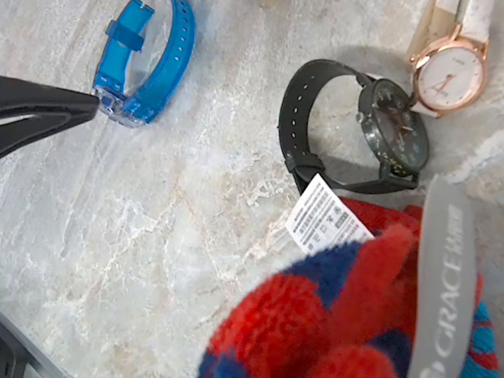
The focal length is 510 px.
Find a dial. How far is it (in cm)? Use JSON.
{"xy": [450, 77], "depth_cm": 21.1}
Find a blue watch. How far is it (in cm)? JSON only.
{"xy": [135, 109], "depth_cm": 32.8}
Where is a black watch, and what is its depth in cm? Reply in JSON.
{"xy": [394, 131], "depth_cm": 21.6}
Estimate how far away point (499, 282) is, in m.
0.206
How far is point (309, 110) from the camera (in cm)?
27.0
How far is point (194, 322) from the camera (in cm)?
30.7
